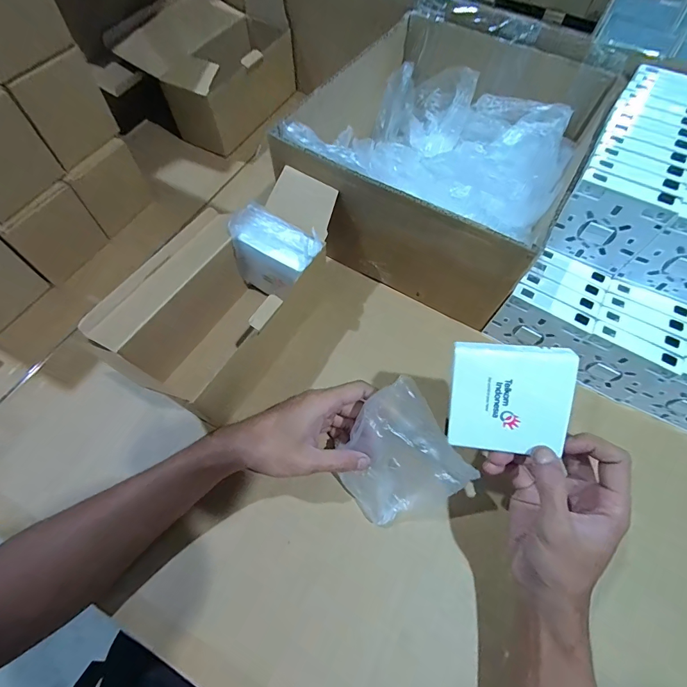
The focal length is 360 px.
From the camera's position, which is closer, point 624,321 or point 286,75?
point 624,321

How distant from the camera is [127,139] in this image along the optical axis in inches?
24.70

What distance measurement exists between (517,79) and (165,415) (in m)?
0.622

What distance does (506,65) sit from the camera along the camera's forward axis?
48.6 cm

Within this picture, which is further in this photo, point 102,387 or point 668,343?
point 102,387

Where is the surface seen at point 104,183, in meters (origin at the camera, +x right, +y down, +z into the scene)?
(-0.304, -0.203, 0.461)

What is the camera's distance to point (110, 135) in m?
0.458

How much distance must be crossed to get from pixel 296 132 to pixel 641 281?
1.310ft

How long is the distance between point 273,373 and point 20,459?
0.865ft

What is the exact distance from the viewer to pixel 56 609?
0.911ft

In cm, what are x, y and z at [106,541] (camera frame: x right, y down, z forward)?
(-18.7, 15.7, 28.7)

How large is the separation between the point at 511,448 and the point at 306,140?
357 millimetres

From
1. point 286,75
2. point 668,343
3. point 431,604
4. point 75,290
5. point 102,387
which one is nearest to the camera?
point 431,604

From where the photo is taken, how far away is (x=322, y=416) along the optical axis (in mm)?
326

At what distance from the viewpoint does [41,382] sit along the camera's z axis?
0.408 meters

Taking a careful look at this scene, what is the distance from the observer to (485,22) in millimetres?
470

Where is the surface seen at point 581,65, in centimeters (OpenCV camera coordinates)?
(29.8, -34.9, 45.4)

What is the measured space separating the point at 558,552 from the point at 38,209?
0.599 m

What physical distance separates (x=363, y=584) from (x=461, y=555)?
0.314ft

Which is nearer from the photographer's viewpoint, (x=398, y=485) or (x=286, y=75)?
(x=398, y=485)

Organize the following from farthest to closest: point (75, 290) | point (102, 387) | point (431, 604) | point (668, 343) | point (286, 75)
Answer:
point (286, 75), point (75, 290), point (102, 387), point (668, 343), point (431, 604)

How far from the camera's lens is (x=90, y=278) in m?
0.487

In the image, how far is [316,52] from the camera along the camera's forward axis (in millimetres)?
624
